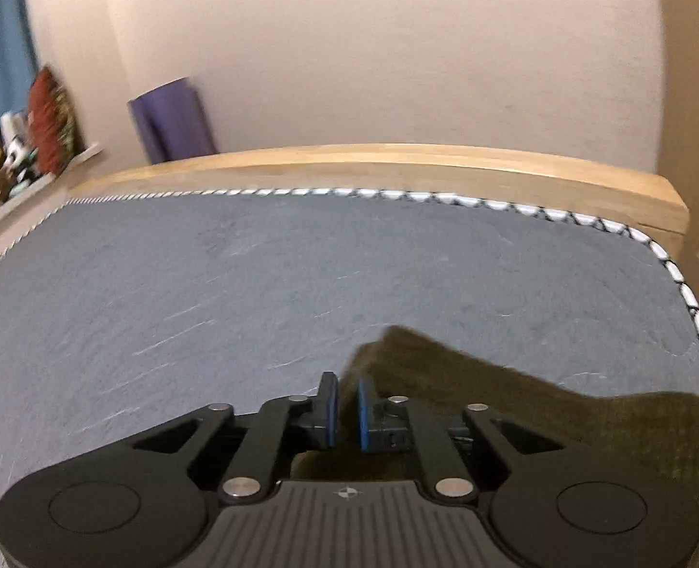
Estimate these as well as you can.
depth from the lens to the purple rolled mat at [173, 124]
It's 92.3 cm away.
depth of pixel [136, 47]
It's 93.9 cm away.
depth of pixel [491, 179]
It's 36.3 cm away.
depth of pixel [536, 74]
It's 56.8 cm away.
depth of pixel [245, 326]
It's 29.7 cm away.
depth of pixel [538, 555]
It's 3.9 cm away.
